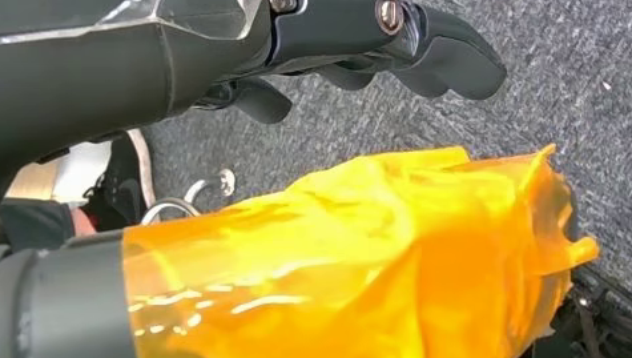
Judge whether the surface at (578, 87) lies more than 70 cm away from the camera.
No.
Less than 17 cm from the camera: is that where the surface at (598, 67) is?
No.
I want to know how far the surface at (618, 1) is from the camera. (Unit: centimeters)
37
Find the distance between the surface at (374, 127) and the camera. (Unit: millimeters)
508
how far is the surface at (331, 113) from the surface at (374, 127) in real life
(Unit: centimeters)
5
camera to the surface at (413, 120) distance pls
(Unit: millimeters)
483
